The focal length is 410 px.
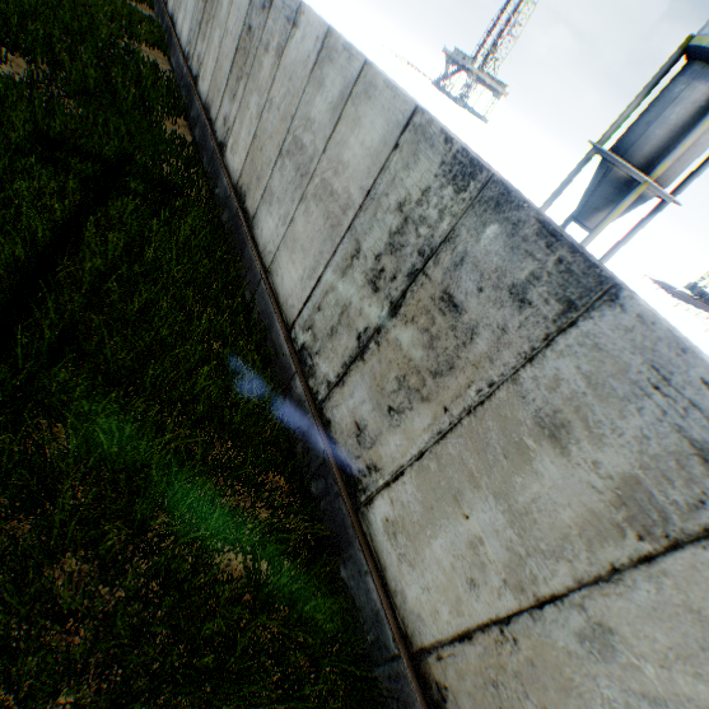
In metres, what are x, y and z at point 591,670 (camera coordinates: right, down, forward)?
(1.31, 1.75, 2.29)

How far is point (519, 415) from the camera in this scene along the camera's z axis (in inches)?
108

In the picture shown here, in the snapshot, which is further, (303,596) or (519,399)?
(303,596)

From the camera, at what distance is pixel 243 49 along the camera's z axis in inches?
296

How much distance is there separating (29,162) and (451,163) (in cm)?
614

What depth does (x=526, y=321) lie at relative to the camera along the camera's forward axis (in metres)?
2.75

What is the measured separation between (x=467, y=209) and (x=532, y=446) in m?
1.81

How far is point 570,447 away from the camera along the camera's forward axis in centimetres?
247

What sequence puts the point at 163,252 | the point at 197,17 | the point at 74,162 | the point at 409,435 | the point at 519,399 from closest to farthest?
the point at 519,399 → the point at 409,435 → the point at 163,252 → the point at 74,162 → the point at 197,17

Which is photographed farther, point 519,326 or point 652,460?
point 519,326

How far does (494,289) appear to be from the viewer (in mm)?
2954

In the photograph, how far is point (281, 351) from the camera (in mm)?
5398

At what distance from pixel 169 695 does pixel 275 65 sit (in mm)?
7710

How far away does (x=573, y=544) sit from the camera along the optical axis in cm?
241

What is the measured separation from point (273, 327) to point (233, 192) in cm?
329

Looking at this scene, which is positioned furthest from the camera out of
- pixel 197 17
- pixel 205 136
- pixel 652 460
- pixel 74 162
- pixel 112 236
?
pixel 197 17

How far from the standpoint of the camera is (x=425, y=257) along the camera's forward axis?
11.5 feet

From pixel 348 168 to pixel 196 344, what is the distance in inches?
114

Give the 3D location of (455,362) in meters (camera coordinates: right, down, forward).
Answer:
(0.78, 0.06, 3.18)

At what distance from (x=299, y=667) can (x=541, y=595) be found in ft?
7.14

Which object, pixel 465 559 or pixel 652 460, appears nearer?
pixel 652 460

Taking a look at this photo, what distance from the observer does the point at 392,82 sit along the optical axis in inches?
163

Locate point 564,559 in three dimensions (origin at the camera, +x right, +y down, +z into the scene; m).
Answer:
(1.24, 1.21, 2.45)
